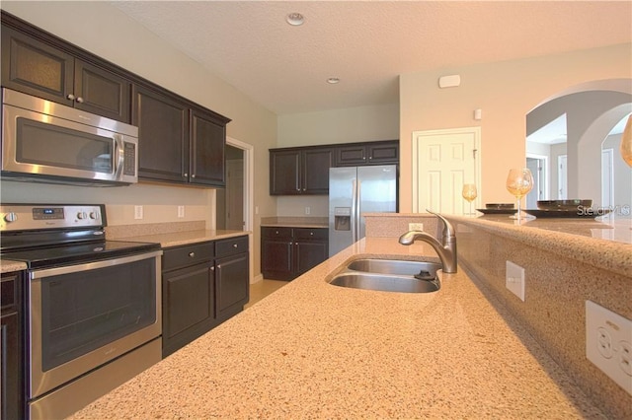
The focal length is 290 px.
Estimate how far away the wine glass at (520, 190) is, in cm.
136.6
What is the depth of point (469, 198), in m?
1.976
